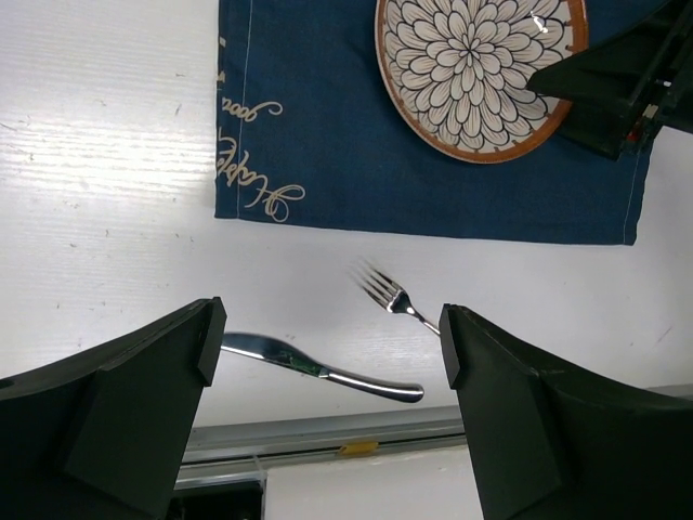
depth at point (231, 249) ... 36.0 cm
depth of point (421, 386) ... 44.1 cm
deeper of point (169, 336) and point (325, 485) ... Point (325, 485)
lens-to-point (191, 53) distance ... 32.5 cm
